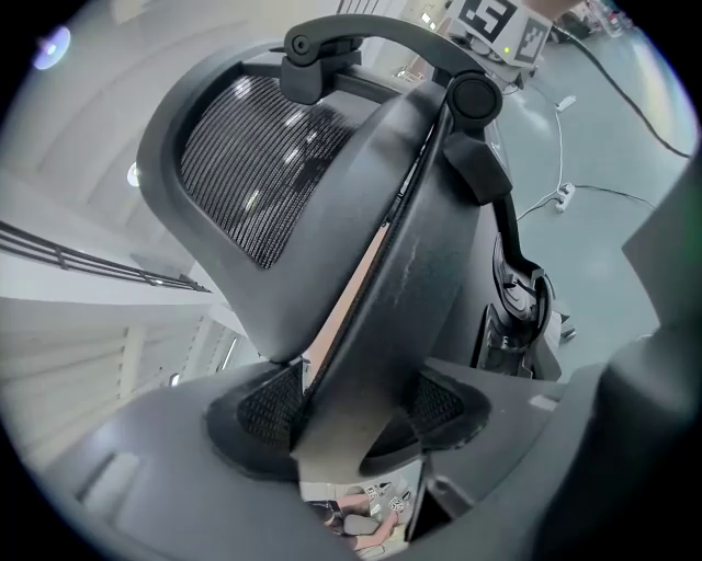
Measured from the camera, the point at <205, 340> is 2.3 m away.
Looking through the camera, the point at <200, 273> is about 2.8 m away.
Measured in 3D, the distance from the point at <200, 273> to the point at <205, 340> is 1.4 m.
